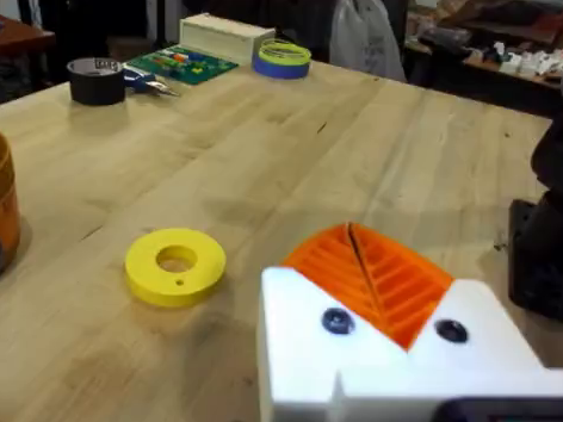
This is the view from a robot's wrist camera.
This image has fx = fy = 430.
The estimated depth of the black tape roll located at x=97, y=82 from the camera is 63.5 centimeters.
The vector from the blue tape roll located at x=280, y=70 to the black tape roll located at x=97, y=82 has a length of 36.7 centimeters.
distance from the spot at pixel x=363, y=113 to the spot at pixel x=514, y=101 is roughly 113.3 centimeters
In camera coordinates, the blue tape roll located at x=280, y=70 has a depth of 86.2 centimeters.
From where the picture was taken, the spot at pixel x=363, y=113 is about 77.3 centimeters away.
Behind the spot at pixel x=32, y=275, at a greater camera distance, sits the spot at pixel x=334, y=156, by 26.2 centimeters.
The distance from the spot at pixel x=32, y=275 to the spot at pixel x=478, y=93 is 171.2 centimeters.
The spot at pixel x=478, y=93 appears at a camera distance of 169.7 centimeters.
